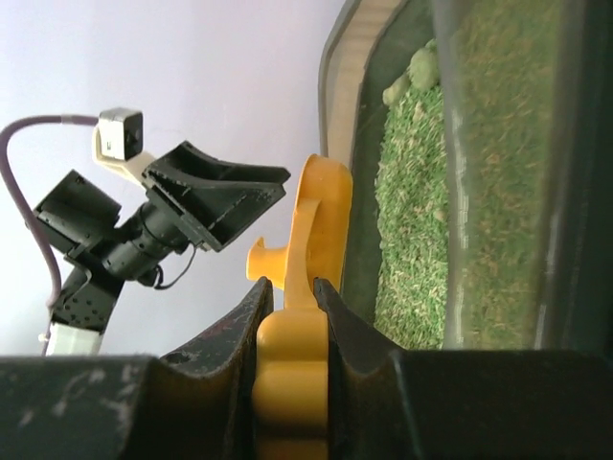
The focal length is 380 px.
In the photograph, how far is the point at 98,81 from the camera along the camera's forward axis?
0.694 meters

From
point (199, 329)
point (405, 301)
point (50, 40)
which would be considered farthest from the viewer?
point (199, 329)

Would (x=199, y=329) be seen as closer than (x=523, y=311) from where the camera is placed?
No

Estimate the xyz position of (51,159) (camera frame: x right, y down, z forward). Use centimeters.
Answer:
(-47.6, -13.7, 69.3)

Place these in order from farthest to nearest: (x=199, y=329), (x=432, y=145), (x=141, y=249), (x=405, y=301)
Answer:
(x=199, y=329) > (x=141, y=249) > (x=405, y=301) > (x=432, y=145)

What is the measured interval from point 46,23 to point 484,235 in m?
0.823

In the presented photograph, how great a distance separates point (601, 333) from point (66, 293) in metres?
0.445

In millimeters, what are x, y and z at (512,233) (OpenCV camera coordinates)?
(82, 0, 148)

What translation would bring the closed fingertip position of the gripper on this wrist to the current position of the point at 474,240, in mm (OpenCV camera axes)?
(72, -17, 2)

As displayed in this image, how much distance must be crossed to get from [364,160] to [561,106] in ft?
0.814

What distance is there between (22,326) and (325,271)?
832mm

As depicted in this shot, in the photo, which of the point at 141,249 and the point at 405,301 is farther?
the point at 141,249

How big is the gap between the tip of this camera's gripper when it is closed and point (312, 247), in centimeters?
4.7

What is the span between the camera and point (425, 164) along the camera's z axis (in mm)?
312

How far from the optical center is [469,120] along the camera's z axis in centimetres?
14.9

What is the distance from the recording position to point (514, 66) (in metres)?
0.147

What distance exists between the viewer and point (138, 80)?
0.707 metres

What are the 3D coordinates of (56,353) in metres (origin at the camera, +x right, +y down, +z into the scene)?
(-0.281, 0.135, 0.416)

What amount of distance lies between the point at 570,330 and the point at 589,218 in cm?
4.4

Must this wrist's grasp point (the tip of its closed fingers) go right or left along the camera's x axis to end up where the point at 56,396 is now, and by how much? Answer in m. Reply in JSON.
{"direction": "left", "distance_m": 0.017}

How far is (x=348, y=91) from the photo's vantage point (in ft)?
1.200

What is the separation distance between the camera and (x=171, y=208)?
340 mm

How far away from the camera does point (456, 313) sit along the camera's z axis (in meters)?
0.156

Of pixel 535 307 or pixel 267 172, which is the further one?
pixel 267 172

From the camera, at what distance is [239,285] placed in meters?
0.835

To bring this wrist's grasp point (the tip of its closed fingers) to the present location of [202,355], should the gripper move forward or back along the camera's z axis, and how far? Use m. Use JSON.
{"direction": "back", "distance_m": 0.079}

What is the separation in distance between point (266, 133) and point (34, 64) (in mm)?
431
